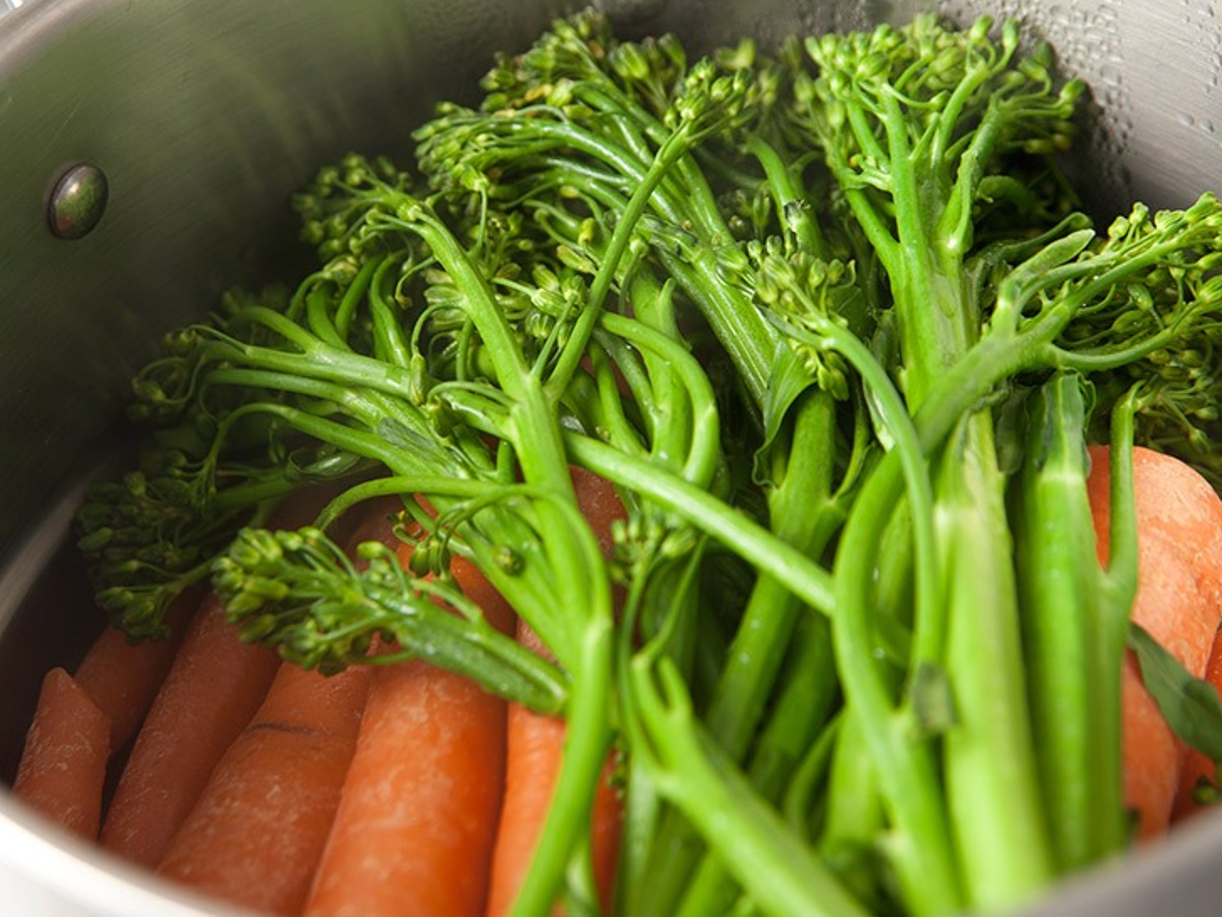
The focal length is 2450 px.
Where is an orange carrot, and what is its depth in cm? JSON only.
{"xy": [1164, 608], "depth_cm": 37.4}
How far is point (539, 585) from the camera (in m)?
0.37
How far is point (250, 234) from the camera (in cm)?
45.6
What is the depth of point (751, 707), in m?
0.35
